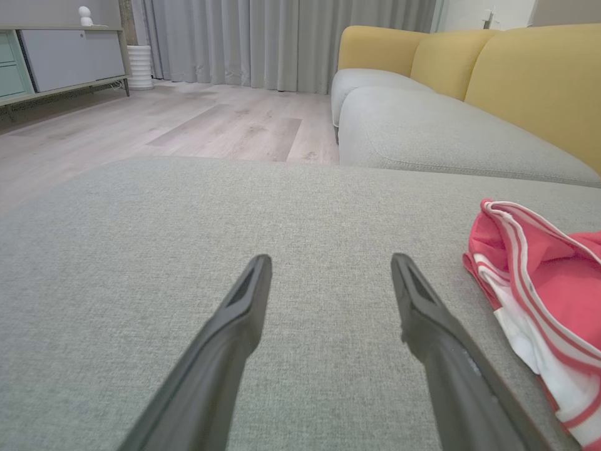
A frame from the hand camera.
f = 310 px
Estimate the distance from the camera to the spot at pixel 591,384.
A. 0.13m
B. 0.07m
A. 0.13m
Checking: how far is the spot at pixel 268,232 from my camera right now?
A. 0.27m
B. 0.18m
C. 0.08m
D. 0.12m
A. 0.27m
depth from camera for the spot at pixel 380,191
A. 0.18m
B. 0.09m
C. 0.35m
C. 0.35m
